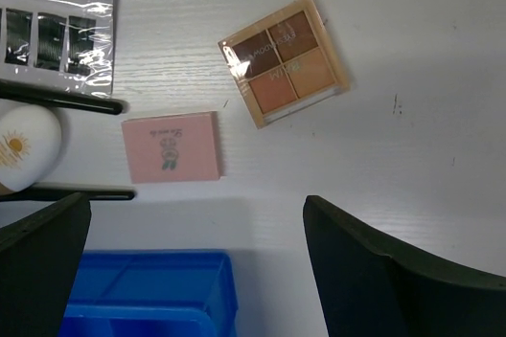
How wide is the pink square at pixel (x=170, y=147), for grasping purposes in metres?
0.052
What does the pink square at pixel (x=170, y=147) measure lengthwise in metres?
0.074
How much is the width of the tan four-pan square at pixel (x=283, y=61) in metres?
0.068
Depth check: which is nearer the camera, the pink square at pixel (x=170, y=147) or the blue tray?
blue tray
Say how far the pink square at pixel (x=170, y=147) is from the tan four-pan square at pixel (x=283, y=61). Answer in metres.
0.105
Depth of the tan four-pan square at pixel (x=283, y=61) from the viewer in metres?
0.256
